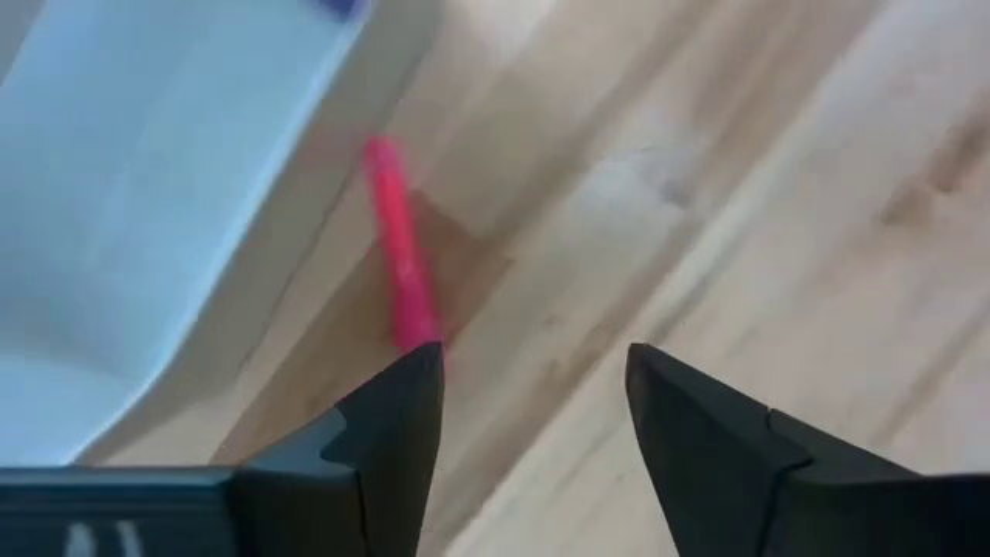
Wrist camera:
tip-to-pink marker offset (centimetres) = 4.4 to the left / 0.5 up / 6.7 forward
